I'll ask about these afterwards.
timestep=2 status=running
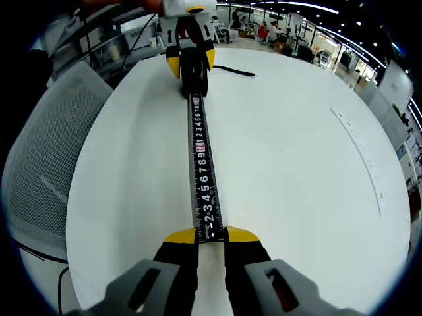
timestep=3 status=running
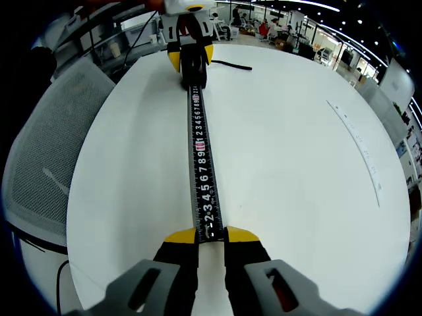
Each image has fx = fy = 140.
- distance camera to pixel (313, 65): 43.0 cm
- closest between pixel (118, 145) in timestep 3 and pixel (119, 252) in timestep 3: pixel (119, 252) in timestep 3
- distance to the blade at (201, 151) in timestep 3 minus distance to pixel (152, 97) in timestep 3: -7.4 cm
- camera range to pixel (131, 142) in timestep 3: 18.0 cm
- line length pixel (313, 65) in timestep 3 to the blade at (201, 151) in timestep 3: 75.0 cm
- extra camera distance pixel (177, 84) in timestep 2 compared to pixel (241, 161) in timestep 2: 9.7 cm
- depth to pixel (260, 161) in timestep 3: 16.4 cm
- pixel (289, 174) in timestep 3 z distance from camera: 15.5 cm
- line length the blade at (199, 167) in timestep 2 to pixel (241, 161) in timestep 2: 5.1 cm
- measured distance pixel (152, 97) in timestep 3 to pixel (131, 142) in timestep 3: 11.5 cm
